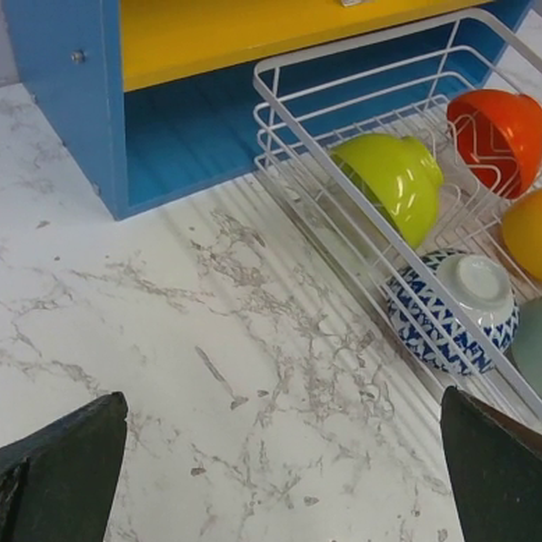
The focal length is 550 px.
**Question:** Relative to the red bowl seen at x=500, y=126, is the camera's pointing error a leftward one?
**Answer:** Yes.

**Question:** Does the left half of the photo contain more or less of the red bowl seen at x=500, y=126 than the right half?
**Answer:** Less.

**Question:** Would swinging the camera right bring the blue-white patterned bowl seen at x=477, y=279 closer to the middle of the image?
**Answer:** Yes.

